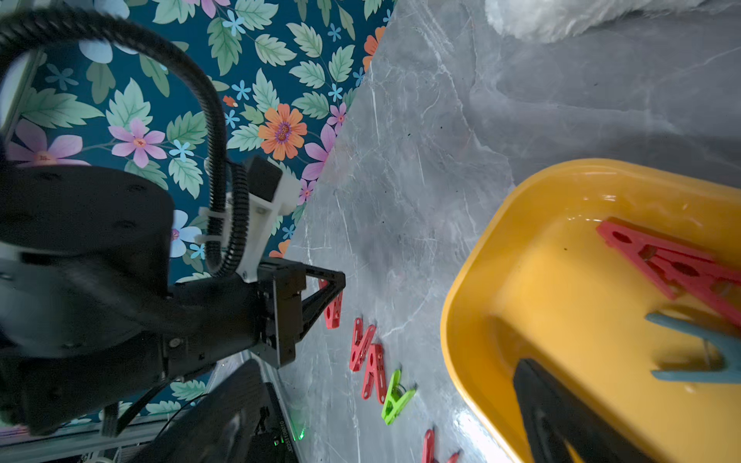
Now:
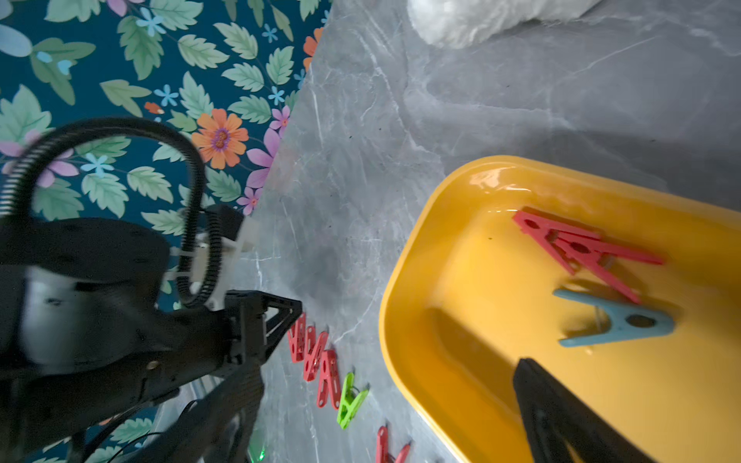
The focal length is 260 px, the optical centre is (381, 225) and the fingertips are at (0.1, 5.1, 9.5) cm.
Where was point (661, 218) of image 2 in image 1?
out of view
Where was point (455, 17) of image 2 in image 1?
[555, 7]
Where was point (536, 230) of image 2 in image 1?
[626, 244]
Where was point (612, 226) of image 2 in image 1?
[731, 247]
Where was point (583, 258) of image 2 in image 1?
[690, 282]
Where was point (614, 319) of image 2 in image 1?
[730, 356]
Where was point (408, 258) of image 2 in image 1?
[476, 260]
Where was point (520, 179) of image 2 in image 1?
[612, 186]
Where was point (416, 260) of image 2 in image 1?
[483, 264]
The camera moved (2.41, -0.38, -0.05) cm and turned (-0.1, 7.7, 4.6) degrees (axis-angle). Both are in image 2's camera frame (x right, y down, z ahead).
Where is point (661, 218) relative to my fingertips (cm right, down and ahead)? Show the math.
In image 1: out of view, so can't triangulate
Estimated depth ≈ 13.2 cm
Right of the camera = (x - centre x) · depth / focal length = (661 - 381) · 13.2 / 260 = 14.2 cm
Down from the camera = (y - centre y) · depth / focal length = (218 - 225) · 13.2 / 260 = -0.4 cm
Offset = (right, down, depth) - fingertips = (14.2, -0.4, 13.2) - (0.1, 5.1, 9.5) = (14.1, -5.5, 3.7) cm
Would closing now pinch that exact spot? no
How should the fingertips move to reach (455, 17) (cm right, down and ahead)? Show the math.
In image 1: (555, 7)
Lens distortion: small
With the camera's turn undone = (555, 7) rotated by (0.1, -7.7, -4.6) degrees = (492, 11)
Parallax in x = 492 - 455 = 37 px
Pixels from centre = 492 - 381 = 111 px
Depth = (focal length · move right - pixels from centre · move ahead) / parallax = (260 · 2.41 - 111 · (-0.05)) / 37 = (626.6 - (-5.55)) / 37 = 632.15 / 37 = 17.1 cm
Right of the camera ≈ 4.9 cm
Down from the camera ≈ -12.8 cm
Offset = (right, down, depth) - fingertips = (4.9, -12.8, 17.1) - (0.1, 5.1, 9.5) = (4.8, -17.9, 7.6) cm
Would closing now pinch that exact spot? no
